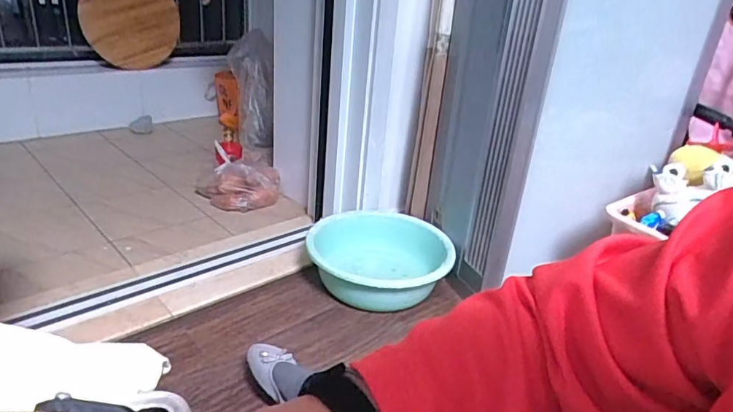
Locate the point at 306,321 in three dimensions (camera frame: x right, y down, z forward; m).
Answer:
(-0.131, 0.251, 1.101)

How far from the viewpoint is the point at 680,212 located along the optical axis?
3.094ft

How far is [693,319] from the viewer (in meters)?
0.244

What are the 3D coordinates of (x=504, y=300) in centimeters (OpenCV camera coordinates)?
(8.5, 5.8, 31.6)

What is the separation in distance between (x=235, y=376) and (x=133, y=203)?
79.4 cm

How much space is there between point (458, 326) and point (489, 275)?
36.23 inches

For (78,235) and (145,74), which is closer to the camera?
(78,235)

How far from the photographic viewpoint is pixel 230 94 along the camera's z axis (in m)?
2.215

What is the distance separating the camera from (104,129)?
2.103 metres

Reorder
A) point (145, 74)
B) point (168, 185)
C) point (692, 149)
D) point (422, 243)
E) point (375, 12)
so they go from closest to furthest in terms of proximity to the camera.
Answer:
point (692, 149) → point (375, 12) → point (422, 243) → point (168, 185) → point (145, 74)

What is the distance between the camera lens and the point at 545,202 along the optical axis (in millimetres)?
1191

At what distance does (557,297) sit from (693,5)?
1.142 meters

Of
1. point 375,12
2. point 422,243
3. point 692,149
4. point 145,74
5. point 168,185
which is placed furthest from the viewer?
point 145,74

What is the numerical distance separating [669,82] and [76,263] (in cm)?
148.5

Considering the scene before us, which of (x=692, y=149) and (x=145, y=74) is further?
(x=145, y=74)

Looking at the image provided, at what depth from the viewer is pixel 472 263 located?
1.194 metres

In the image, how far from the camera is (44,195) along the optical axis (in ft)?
5.115

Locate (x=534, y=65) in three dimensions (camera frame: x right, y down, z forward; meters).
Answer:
(0.329, -0.275, 1.001)

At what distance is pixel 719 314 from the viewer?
23.6cm

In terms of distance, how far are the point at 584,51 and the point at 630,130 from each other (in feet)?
0.898

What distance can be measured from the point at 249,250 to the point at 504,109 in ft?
2.329

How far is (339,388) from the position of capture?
277 millimetres

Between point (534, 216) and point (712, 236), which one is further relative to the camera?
point (534, 216)
